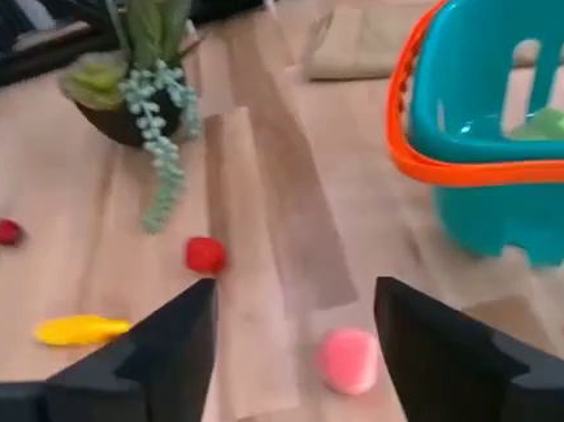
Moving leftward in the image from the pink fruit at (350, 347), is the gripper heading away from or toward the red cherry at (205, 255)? Toward
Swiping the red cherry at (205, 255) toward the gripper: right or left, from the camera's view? Right
